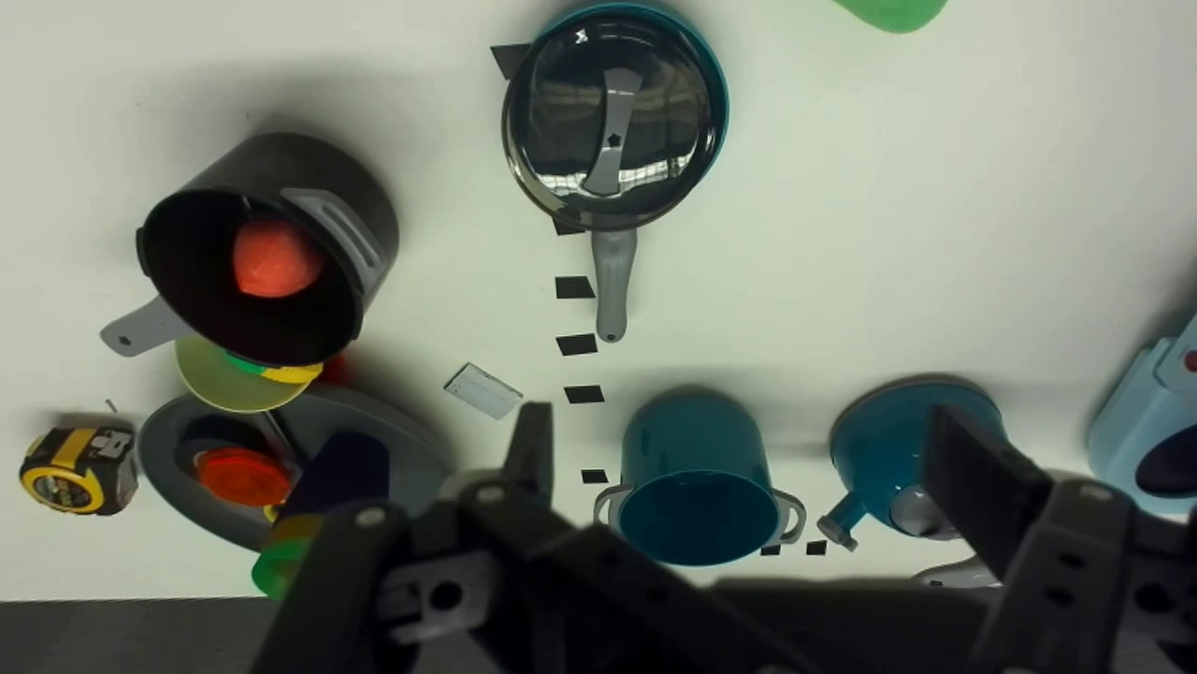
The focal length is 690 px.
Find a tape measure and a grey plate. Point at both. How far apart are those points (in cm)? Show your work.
Tape measure: at (79, 469), depth: about 52.7 cm
Grey plate: at (411, 451), depth: about 54.6 cm
Gap across the image: about 25.0 cm
Depth gap = 54.6 - 52.7 = 1.9 cm
Straight-line distance = sqrt(gap across the image^2 + depth gap^2) = sqrt(25.0^2 + 1.9^2) = 25.1 cm
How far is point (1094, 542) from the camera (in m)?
0.096
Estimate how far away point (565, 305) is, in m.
0.472
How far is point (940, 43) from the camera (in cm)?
35.3
